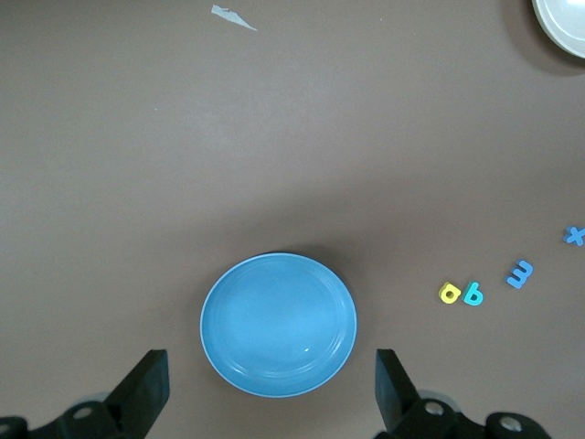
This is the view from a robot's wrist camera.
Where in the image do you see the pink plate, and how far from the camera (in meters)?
No pink plate in this image.

How much is the distance from the point at (203, 70) to the point at (349, 323)?
0.354 m.

How far is the point at (218, 241) from me, looking through this camera?
0.446 m.

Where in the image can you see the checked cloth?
Not in this picture.

Give a pixel on the blue plate, and its distance along the optical axis in meters.
(279, 324), 0.467 m

